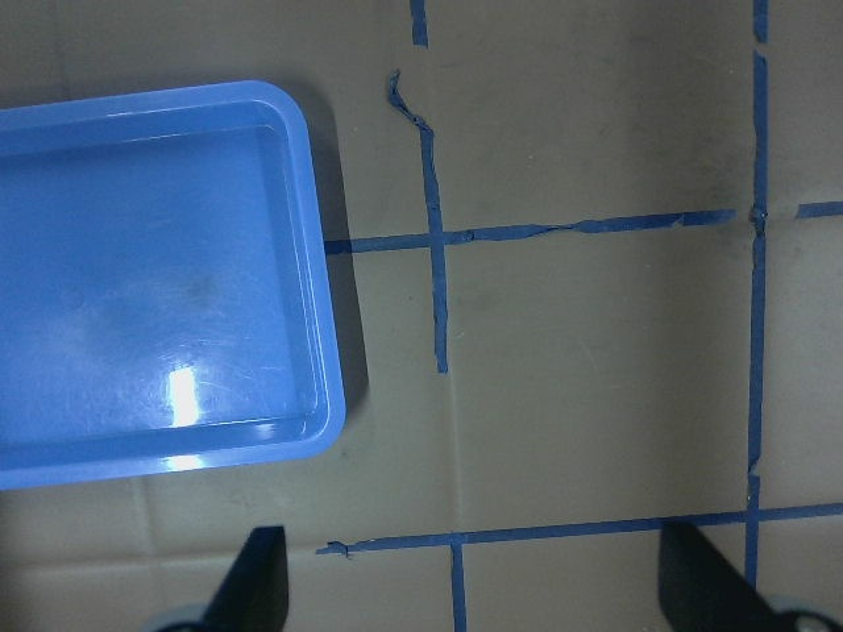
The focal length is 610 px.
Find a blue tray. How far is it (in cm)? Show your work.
Location: (158, 262)
Edge pixels: (135, 94), (175, 471)
Apparent span = √((175 - 135)² + (471 - 94)²) = 379 px
Physical span ≈ 26.6 cm
Distance from the camera = focal length · physical span / apparent span = 610 · 26.6 / 379 = 42.8 cm
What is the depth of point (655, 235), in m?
0.453
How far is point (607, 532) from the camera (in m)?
0.494
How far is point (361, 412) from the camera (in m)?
0.476
